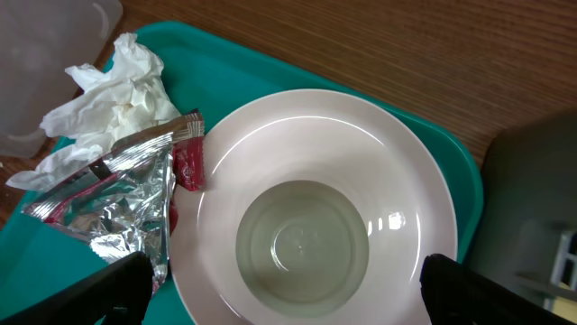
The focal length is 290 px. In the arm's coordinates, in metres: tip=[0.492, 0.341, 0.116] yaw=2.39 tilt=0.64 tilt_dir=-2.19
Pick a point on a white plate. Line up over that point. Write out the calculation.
White plate: pixel (307, 134)
Going straight down, the gripper lands at: (302, 244)
Error right in the picture ≈ 0.004 m
Error up in the picture ≈ 0.078 m
Picture right, in the arm's axes = (cos(yaw), sin(yaw)) = (cos(2.39), sin(2.39)) = (-0.731, 0.683)
Picture up, in the arm's axes = (-sin(yaw), cos(yaw)) = (-0.683, -0.731)
Move = error right · picture right + error up · picture up = 0.004 · (-0.731, 0.683) + 0.078 · (-0.683, -0.731) = (-0.056, -0.054) m
Goal = tip + move = (0.492, 0.341) + (-0.056, -0.054) = (0.436, 0.287) m
Distance to move = √((-0.056)² + (-0.054)²) = 0.078 m
Lined up before moving (within 0.02 m)? 0.078 ≥ 0.02, so no
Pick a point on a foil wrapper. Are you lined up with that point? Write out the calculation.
Foil wrapper: pixel (106, 207)
Going straight down, the gripper lands at: (302, 244)
Error right in the picture ≈ -0.120 m
Error up in the picture ≈ 0.022 m
Picture right, in the arm's axes = (cos(yaw), sin(yaw)) = (cos(2.39), sin(2.39)) = (-0.731, 0.683)
Picture up, in the arm's axes = (-sin(yaw), cos(yaw)) = (-0.683, -0.731)
Move = error right · picture right + error up · picture up = -0.120 · (-0.731, 0.683) + 0.022 · (-0.683, -0.731) = (0.073, -0.098) m
Goal = tip + move = (0.492, 0.341) + (0.073, -0.098) = (0.565, 0.243) m
Distance to move = √(0.073² + (-0.098)²) = 0.122 m
Lined up (within 0.02 m)? 0.122 ≥ 0.02, so no
